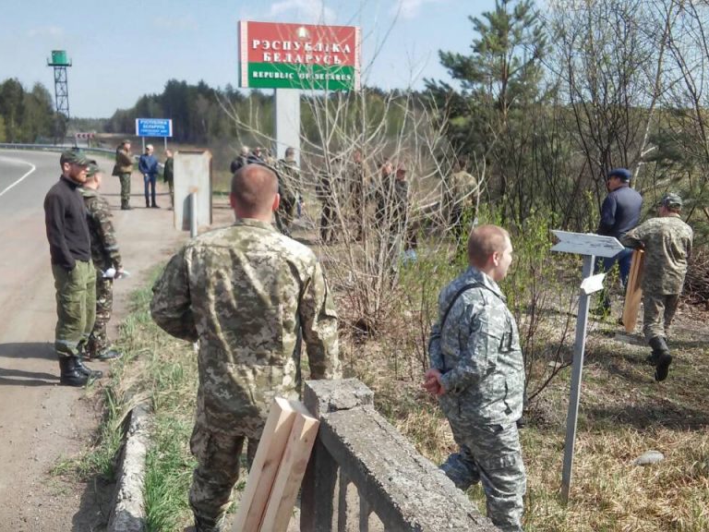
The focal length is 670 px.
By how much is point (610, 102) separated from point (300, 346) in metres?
9.44

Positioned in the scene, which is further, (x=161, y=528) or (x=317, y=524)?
(x=161, y=528)

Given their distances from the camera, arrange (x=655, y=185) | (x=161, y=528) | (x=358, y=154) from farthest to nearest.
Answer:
(x=655, y=185) → (x=358, y=154) → (x=161, y=528)

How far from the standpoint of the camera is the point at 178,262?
281 cm

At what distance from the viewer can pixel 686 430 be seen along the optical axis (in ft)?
16.6

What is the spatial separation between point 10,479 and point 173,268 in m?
2.25

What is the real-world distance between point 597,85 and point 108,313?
332 inches

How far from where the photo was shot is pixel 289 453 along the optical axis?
7.57 feet

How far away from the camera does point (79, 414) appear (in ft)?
16.2

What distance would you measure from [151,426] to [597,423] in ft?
10.8

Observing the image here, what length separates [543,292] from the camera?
5.40 metres

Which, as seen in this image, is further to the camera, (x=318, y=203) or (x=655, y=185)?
(x=655, y=185)

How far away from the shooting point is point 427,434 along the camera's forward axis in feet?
15.5

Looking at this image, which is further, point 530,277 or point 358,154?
point 358,154

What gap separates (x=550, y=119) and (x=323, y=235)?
615cm

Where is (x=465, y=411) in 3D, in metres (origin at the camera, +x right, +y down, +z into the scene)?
(0.52, 0.68, 3.16)

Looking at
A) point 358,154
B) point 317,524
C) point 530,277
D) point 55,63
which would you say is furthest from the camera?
point 55,63

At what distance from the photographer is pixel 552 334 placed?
6.62 m

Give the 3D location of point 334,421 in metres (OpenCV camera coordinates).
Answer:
(-0.07, 0.52, 2.24)

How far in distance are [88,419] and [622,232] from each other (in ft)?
20.2

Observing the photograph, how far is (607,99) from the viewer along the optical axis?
10.8 metres

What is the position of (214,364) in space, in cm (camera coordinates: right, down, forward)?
(-59, 42, 280)

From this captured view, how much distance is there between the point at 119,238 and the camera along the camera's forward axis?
13122mm
